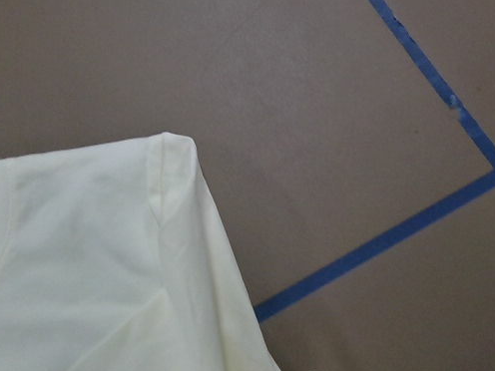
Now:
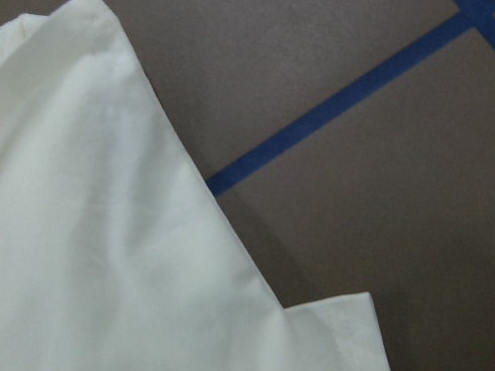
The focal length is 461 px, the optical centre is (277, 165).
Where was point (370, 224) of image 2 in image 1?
[427, 328]
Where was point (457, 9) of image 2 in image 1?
[491, 168]
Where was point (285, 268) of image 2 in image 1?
[360, 358]
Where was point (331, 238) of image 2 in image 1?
[396, 337]
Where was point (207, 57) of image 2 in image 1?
[300, 182]
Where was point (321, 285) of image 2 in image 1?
out of view
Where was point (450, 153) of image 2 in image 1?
[486, 277]
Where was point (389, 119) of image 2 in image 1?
[441, 246]
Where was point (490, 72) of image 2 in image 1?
out of view
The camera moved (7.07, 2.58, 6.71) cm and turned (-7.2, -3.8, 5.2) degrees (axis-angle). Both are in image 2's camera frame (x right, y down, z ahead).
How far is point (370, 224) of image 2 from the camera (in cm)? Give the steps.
Match in image 1: (427, 328)
Lens distortion: small
Corrected for the turn = (427, 328) rotated by (7.2, 3.8, -5.2) degrees = (467, 253)
Shift in x = 467 − 370 = 97 px
Pixels from centre = 467 − 277 = 190 px
Depth = (focal length × move right − pixels from centre × move ahead) ÷ shift = (461 × 7.07 − 190 × 6.71) ÷ 97 = (3259.27 − 1274.9) ÷ 97 = 1984.37 ÷ 97 = 20.5 cm
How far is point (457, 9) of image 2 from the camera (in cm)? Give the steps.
Match in image 1: (491, 168)
Lens distortion: small
Corrected for the turn = (491, 168) rotated by (7.2, 3.8, -5.2) degrees = (528, 87)
Shift in y = 87 − 9 = 78 px
Pixels from centre = 87 − 165 = -78 px
Depth = (focal length × move down − pixels from centre × move ahead) ÷ shift = (461 × 2.58 − (-78) × 6.71) ÷ 78 = (1189.38 − (-523.38)) ÷ 78 = 1712.76 ÷ 78 = 22.0 cm
